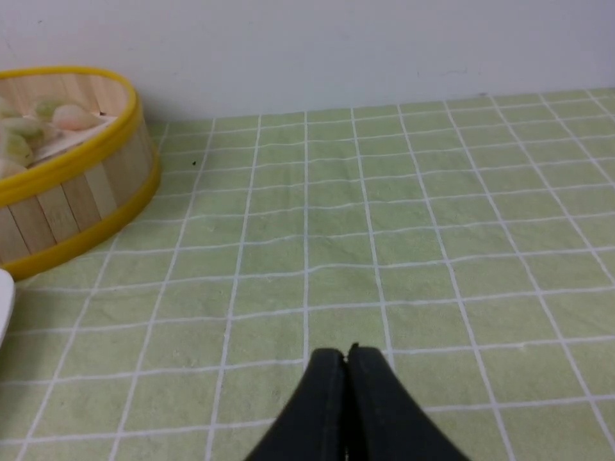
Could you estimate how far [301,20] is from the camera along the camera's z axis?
57.1 cm

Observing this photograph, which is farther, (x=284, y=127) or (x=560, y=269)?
(x=284, y=127)

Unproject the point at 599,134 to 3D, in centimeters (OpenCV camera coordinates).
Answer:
(26.3, -8.7, 51.9)

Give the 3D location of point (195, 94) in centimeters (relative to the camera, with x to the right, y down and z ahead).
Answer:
(-11.7, -14.3, 61.9)

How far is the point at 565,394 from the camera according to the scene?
0.290 metres

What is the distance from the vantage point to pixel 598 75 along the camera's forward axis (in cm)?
59.2

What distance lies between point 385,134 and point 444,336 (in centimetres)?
27.6

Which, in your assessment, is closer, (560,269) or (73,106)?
(560,269)

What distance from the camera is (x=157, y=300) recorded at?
15.03 inches

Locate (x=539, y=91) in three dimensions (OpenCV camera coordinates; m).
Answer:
(0.244, -0.146, 0.608)

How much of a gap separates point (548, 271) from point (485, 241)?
0.049 m

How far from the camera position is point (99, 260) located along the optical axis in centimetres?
42.4

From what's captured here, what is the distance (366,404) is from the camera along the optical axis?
0.295 ft

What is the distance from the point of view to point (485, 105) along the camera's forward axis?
1.942ft

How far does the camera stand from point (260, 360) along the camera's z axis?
33.0 centimetres

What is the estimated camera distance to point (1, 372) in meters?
0.343

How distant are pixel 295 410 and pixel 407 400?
0.059 feet

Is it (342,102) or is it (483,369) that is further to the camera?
(342,102)

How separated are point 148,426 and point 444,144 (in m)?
0.358

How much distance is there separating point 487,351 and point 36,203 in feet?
1.004

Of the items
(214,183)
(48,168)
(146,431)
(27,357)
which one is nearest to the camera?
(146,431)

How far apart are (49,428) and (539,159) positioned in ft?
1.358

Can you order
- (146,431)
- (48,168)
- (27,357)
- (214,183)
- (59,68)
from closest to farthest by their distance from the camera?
1. (146,431)
2. (27,357)
3. (48,168)
4. (214,183)
5. (59,68)
